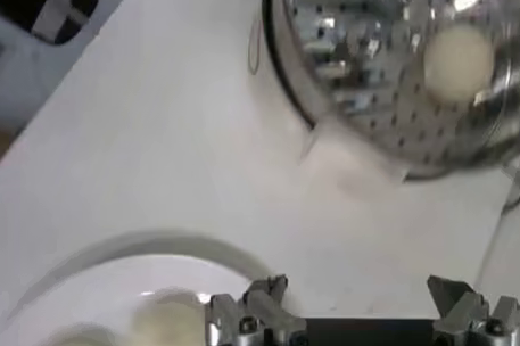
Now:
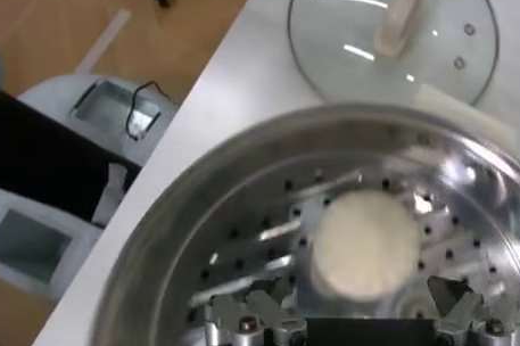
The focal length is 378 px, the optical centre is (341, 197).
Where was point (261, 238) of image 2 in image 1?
out of view
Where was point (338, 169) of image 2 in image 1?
out of view
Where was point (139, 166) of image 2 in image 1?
out of view
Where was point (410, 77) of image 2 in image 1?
out of view
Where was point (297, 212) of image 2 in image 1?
out of view
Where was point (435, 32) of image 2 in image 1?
out of view
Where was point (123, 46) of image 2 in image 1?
out of view
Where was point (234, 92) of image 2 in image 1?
out of view
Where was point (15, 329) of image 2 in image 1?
out of view
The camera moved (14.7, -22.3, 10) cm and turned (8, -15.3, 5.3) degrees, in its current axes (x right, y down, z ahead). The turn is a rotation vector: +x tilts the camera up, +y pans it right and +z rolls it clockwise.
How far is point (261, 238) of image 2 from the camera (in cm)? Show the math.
Match in image 1: out of view, so can't triangulate
Depth: about 27.9 cm
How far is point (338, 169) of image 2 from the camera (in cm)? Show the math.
Match in image 1: out of view, so can't triangulate
Depth: about 29.5 cm
